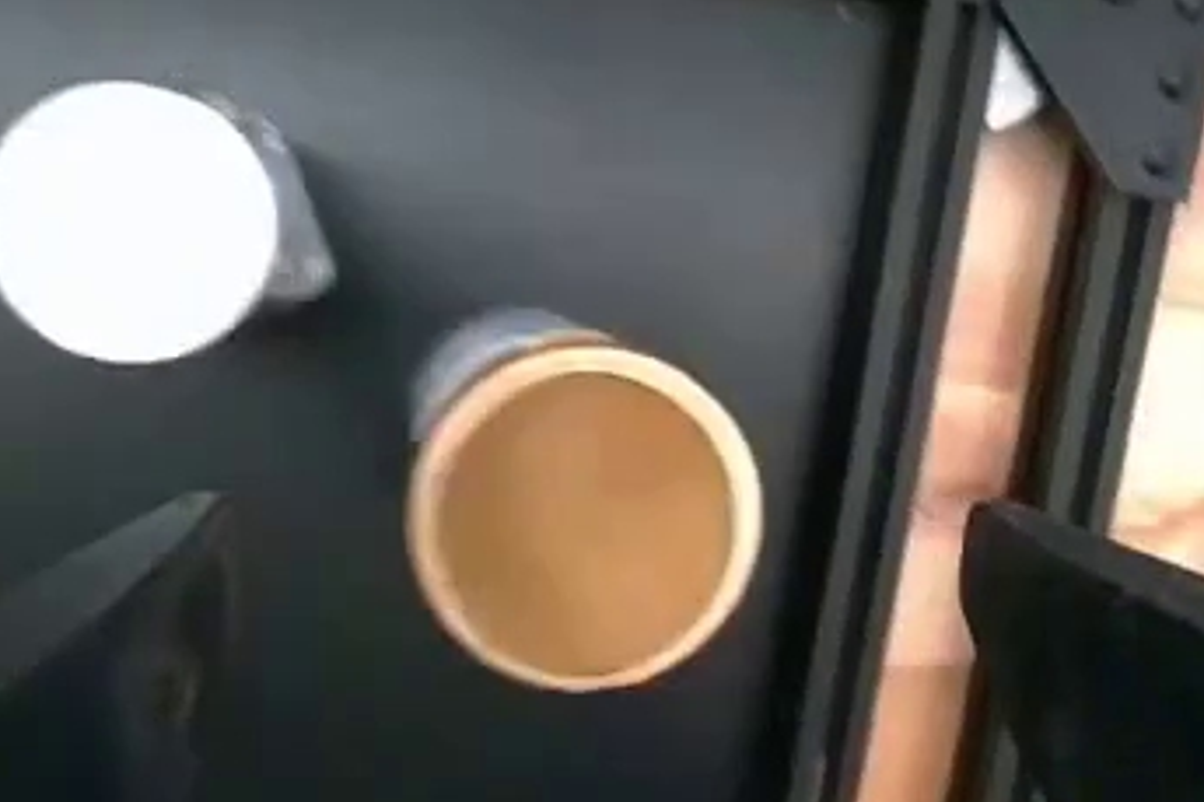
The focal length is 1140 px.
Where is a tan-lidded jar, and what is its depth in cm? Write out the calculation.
Location: (579, 516)
Endpoints: (584, 330), (584, 691)
Size in the image = 691 - 330 = 361 px
Actual size ≈ 6.1 cm
Distance from the camera = focal length × actual size / size in the image = 1140 × 6.1 / 361 = 19.3 cm
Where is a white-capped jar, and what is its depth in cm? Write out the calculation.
Location: (131, 229)
Endpoints: (93, 81), (191, 354)
Size in the image = √((191 - 93)² + (354 - 81)²) = 290 px
Actual size ≈ 4.8 cm
Distance from the camera = focal length × actual size / size in the image = 1140 × 4.8 / 290 = 18.9 cm
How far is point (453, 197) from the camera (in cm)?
29.6
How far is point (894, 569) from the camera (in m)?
0.292
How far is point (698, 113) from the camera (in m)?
0.296
